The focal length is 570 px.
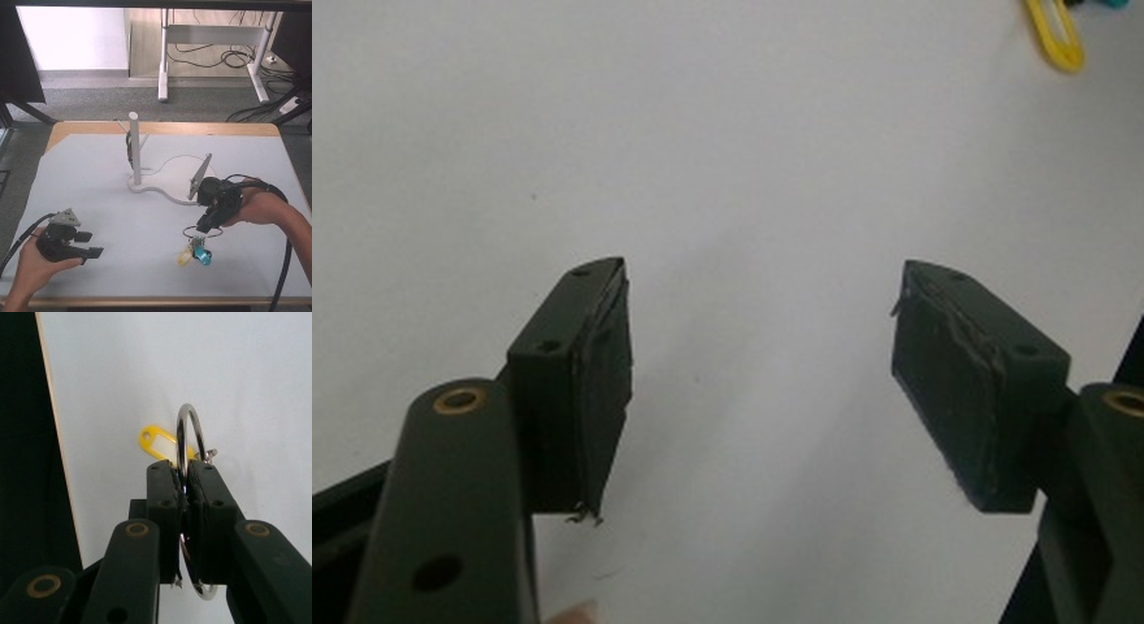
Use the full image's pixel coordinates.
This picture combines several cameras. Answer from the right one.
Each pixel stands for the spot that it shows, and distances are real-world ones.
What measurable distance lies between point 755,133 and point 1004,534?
0.14m

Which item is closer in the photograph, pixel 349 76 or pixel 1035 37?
pixel 349 76

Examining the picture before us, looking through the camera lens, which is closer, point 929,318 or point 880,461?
point 929,318

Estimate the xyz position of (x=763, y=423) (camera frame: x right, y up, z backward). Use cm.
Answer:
(0.9, -2.9, -15.0)

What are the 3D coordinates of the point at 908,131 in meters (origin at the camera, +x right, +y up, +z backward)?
(0.063, 0.063, -0.195)

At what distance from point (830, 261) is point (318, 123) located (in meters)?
0.14

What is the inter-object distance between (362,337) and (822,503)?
0.396 ft

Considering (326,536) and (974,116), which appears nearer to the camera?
(326,536)

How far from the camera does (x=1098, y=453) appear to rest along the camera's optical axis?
6.5cm

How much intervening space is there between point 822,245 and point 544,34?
0.11m

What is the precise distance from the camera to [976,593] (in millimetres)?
148

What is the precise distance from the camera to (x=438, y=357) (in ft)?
0.45

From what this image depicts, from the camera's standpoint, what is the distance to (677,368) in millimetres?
149

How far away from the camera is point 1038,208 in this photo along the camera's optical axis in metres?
0.20

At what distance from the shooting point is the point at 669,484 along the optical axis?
139 mm

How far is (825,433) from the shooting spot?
0.15 meters

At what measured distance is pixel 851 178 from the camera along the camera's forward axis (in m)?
0.18
